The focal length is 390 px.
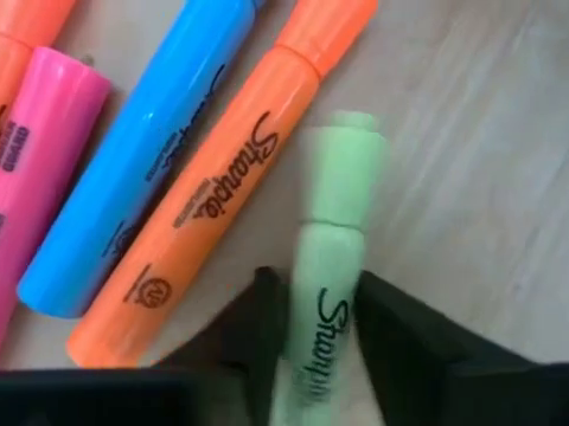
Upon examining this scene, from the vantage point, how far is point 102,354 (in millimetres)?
92

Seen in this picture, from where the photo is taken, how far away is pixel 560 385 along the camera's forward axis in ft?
0.12

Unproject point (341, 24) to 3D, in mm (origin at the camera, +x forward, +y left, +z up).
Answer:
(91, -14, 45)

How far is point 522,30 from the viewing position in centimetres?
9.5

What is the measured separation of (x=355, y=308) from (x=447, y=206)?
0.04 meters

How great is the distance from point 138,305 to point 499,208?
9.3cm

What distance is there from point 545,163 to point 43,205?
0.421ft

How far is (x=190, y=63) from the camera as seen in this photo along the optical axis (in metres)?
0.09

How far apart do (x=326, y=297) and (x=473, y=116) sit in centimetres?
5.7

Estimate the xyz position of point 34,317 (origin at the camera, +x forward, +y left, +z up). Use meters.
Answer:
(0.105, 0.070, -0.029)

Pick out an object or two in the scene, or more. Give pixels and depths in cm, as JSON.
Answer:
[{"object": "pale green marker", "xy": [332, 231], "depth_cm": 9.0}]

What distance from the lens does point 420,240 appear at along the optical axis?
3.83 inches

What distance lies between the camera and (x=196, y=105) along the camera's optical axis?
94mm

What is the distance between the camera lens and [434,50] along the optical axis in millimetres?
94

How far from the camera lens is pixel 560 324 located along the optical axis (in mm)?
100
